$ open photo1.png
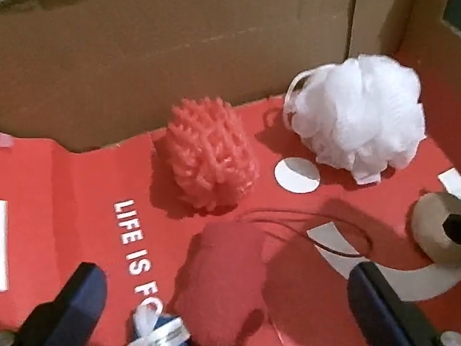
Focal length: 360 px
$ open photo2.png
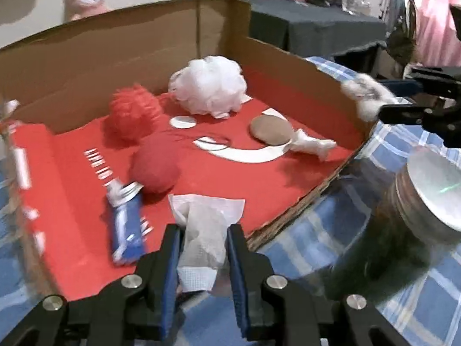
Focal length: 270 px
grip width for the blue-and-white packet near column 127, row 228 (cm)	2.8
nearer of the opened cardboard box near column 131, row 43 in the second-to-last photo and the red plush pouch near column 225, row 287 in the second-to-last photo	red plush pouch
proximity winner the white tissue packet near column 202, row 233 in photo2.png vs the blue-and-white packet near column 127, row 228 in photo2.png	white tissue packet
